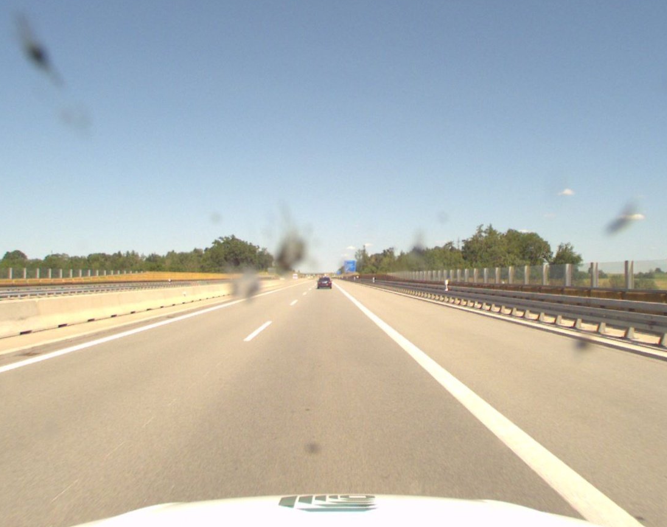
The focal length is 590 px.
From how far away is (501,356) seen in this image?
10.8 meters

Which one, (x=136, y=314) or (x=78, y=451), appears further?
(x=136, y=314)

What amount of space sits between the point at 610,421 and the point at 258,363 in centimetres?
592

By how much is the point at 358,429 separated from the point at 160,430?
197 centimetres

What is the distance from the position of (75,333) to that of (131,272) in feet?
179

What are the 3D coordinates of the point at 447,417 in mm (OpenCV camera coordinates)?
(1208, 1613, 6292)

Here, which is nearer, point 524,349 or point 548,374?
point 548,374

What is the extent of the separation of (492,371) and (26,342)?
9967mm

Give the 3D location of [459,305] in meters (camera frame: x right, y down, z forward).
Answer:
(5.73, 1.90, 27.15)

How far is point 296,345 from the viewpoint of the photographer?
1297cm

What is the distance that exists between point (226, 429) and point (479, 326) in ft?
40.9

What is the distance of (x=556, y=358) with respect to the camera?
1035cm

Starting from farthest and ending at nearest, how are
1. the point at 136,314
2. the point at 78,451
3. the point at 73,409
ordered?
the point at 136,314
the point at 73,409
the point at 78,451

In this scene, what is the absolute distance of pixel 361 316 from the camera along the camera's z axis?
21.9 metres

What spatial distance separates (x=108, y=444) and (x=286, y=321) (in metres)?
14.4

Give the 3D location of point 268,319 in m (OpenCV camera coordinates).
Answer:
(-2.33, 1.96, 20.87)

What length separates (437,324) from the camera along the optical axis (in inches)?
707

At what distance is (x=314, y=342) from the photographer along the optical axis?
13.4 m

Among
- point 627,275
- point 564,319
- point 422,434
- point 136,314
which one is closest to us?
point 422,434

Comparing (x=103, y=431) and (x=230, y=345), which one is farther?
(x=230, y=345)

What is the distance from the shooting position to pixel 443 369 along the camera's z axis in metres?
9.41

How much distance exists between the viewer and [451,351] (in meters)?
11.6

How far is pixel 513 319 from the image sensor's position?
1846cm
